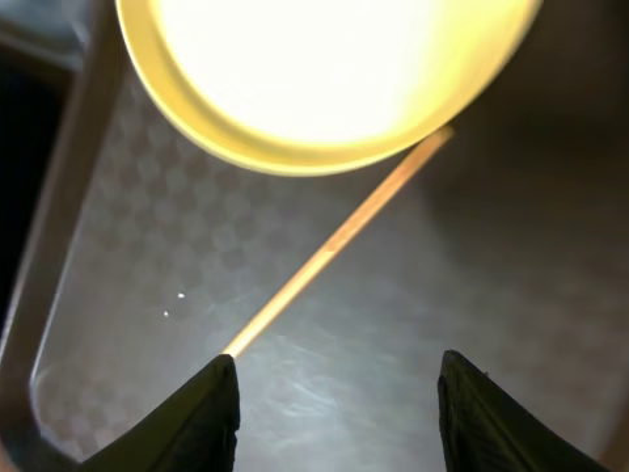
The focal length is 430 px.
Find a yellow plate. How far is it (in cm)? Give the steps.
Position in the image: (305, 85)
Edge pixels: (146, 87), (484, 87)
Span in the image = 484 - 146 = 338 px
Physical span ≈ 15.1 cm
Depth = focal length · physical span / span in the image = 430 · 15.1 / 338 = 19.2 cm
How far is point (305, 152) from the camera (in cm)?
19.7
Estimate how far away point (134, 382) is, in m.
0.23
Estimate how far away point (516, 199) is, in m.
0.18
